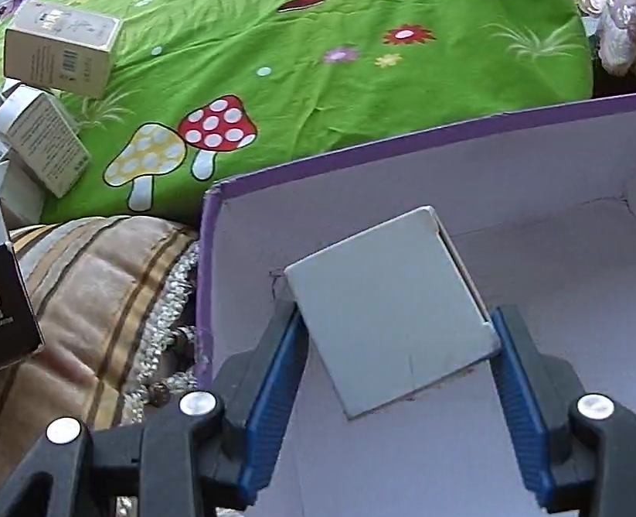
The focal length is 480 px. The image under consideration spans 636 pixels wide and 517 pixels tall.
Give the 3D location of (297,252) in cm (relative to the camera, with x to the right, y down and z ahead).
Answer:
(-1.4, -0.4, 32.8)

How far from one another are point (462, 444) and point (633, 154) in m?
0.232

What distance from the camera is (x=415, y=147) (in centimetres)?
25.7

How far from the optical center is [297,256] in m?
0.332

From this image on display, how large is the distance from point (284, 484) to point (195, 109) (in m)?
0.252

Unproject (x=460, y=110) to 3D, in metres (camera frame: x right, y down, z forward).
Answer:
(0.084, -0.088, 0.264)

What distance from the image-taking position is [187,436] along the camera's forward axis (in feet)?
0.247

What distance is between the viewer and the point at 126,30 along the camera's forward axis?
405 millimetres

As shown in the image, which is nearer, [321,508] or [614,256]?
[321,508]

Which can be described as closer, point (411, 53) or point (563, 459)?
point (563, 459)

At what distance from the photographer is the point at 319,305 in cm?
11.2

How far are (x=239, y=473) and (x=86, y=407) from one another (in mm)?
114

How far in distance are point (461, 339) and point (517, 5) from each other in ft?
0.993

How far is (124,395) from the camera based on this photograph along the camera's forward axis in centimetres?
17.8

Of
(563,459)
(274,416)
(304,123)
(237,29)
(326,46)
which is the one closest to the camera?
(563,459)

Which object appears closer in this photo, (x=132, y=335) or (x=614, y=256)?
(x=132, y=335)

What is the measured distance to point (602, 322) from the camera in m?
0.284

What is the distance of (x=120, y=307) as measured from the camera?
0.207m

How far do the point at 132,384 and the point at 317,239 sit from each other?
0.168 meters

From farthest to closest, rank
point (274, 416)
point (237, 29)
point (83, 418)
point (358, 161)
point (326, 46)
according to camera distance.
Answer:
point (237, 29) > point (326, 46) > point (358, 161) > point (83, 418) > point (274, 416)

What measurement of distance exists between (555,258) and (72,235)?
0.313 m

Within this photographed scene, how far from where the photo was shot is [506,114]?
24.4 centimetres

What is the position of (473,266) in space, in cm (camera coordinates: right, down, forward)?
(10.9, 0.7, 32.4)
